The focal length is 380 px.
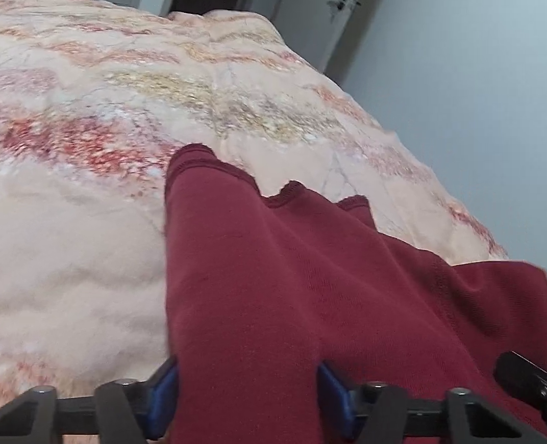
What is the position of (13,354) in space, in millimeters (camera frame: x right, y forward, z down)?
(-117, 134, 56)

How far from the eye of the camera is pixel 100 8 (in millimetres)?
1074

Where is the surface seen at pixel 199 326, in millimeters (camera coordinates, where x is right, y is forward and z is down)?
(-26, 128, 36)

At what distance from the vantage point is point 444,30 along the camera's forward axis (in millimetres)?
1717

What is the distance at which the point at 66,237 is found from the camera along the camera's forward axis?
20.6cm

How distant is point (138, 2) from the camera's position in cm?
225.8

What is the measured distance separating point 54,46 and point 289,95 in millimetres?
429

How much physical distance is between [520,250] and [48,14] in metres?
1.843

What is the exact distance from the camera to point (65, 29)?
69.5 centimetres

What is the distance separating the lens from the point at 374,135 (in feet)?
1.993

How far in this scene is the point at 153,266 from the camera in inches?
8.38

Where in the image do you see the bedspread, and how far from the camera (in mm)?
[7, 211], 206 mm

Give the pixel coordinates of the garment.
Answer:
(277, 292)

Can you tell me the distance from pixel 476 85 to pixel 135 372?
1893 millimetres

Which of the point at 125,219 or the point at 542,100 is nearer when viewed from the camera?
the point at 125,219

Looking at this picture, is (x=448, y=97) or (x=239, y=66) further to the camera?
(x=448, y=97)

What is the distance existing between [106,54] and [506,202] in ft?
5.003

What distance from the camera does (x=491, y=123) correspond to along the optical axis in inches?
58.41

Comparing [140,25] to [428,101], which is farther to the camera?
[428,101]
